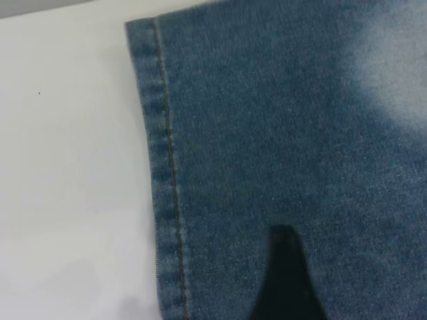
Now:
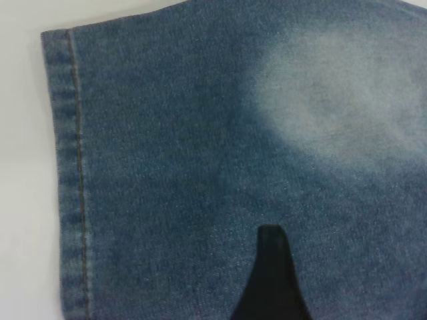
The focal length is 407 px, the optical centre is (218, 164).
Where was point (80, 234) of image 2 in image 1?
[175, 230]
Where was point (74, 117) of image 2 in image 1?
[163, 111]
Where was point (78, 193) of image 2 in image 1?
[171, 188]
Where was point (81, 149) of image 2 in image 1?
[172, 144]
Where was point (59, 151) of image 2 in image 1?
[150, 147]
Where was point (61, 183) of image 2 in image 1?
[154, 178]
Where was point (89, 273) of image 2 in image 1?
[185, 270]
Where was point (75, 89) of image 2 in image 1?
[162, 82]
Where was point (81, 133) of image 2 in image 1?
[171, 127]
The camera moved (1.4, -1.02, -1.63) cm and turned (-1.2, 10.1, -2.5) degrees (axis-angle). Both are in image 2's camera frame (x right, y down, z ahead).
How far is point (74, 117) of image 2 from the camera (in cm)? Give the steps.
Same point in image 1: (163, 111)
Lens distortion: small
With the camera's turn undone = (163, 111) rotated by (1.2, -10.1, 2.5) degrees = (90, 96)
Shift in y = 96 - 117 = -21 px
Pixels from centre = 96 - 164 = -68 px
Depth = (focal length * move down - pixels from centre * move ahead) / shift = (407 * (-1.02) - (-68) * (-1.63)) / (-21) = (-415.14 - 110.84) / (-21) = -525.98 / (-21) = 25.0 cm
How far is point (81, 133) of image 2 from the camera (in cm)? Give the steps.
Same point in image 1: (171, 127)
Lens distortion: small
With the camera's turn undone = (171, 127) rotated by (1.2, -10.1, 2.5) degrees = (98, 113)
Shift in y = 113 - 133 = -20 px
Pixels from centre = 113 - 164 = -51 px
Depth = (focal length * move down - pixels from centre * move ahead) / shift = (407 * (-1.02) - (-51) * (-1.63)) / (-20) = (-415.14 - 83.13) / (-20) = -498.27 / (-20) = 24.9 cm
